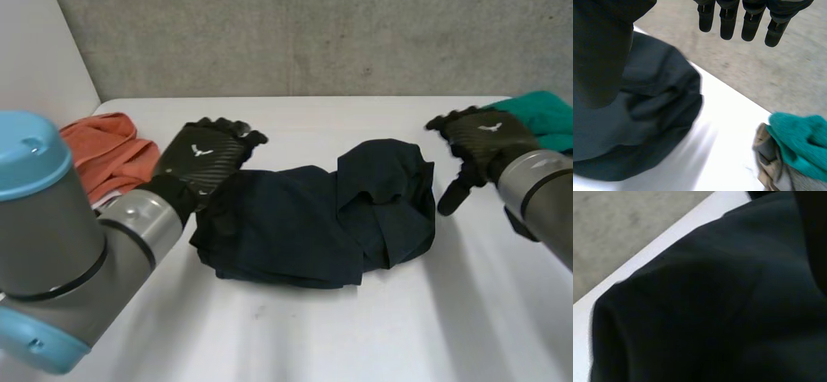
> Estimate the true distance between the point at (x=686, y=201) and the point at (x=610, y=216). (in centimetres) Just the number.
20.9
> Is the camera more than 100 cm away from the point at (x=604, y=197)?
nope
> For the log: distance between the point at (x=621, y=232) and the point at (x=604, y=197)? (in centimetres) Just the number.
8.8
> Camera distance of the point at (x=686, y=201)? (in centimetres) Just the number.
82.0
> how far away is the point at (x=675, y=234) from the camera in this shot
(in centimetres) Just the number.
74.7
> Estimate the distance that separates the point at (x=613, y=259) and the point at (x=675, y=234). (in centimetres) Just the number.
15.2
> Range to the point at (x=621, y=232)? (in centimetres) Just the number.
72.8
